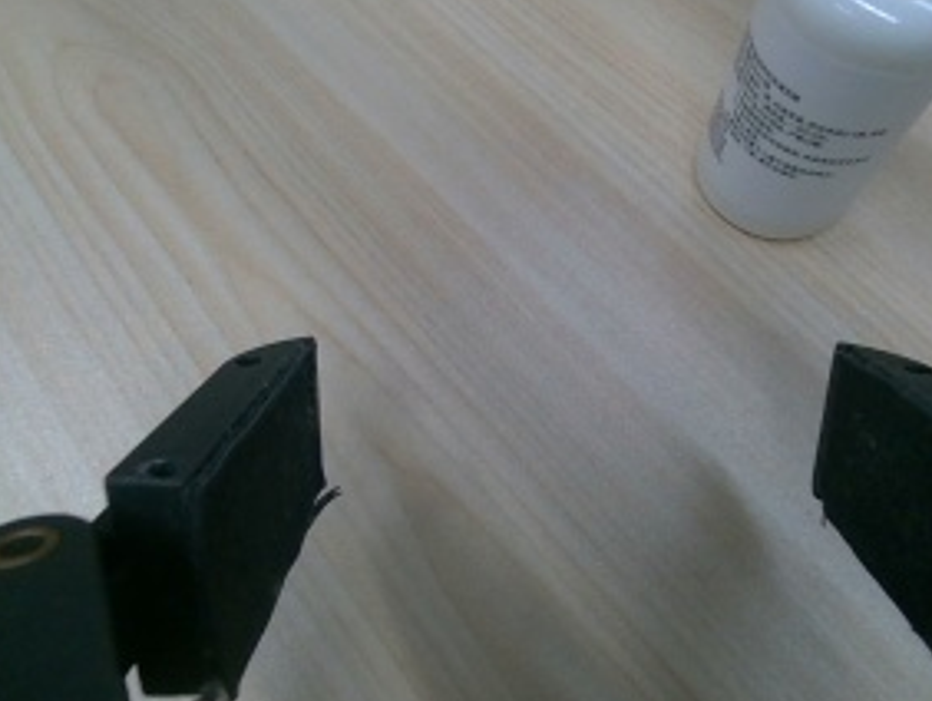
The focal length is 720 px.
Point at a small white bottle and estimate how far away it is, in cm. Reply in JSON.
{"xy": [877, 8], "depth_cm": 9.2}
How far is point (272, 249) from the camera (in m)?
0.134
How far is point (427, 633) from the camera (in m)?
0.108
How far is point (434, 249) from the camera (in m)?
0.134
